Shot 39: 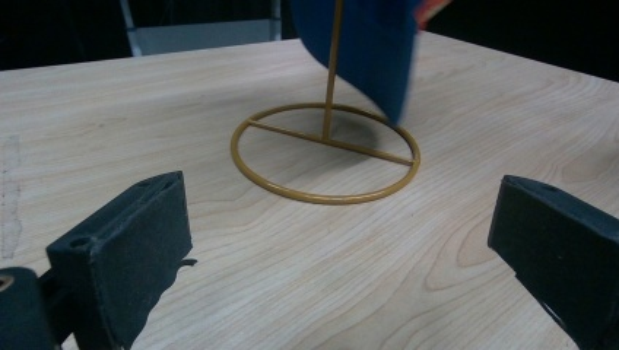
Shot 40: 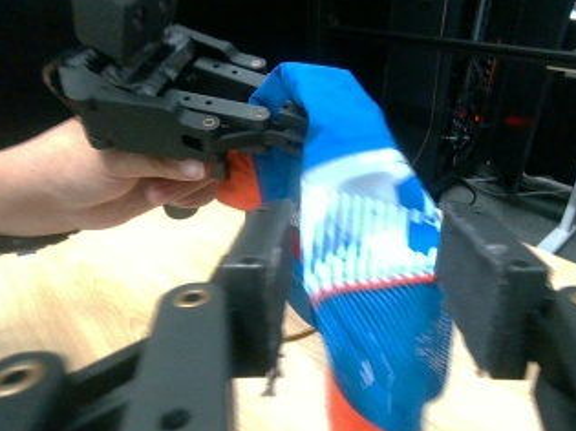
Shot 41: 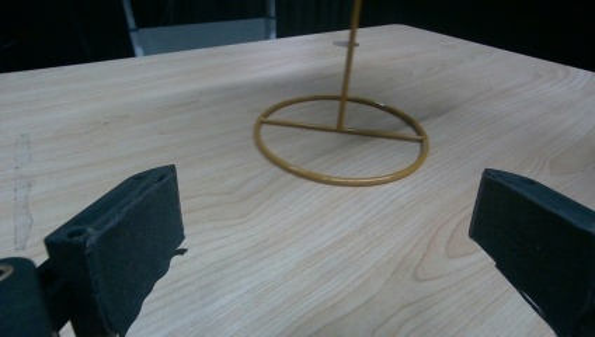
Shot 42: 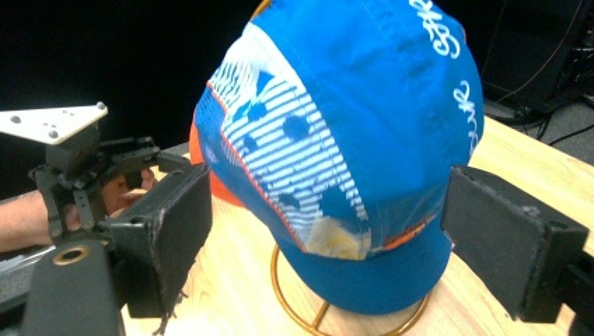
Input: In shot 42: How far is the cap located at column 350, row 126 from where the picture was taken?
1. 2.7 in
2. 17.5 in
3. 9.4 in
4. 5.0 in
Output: 4
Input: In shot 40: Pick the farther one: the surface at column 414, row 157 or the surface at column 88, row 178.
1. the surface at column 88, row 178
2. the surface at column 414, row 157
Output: 2
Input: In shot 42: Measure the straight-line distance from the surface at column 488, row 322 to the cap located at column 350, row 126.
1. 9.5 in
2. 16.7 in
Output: 1
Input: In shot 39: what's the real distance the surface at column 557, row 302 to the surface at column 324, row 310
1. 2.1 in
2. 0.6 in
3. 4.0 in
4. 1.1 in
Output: 3
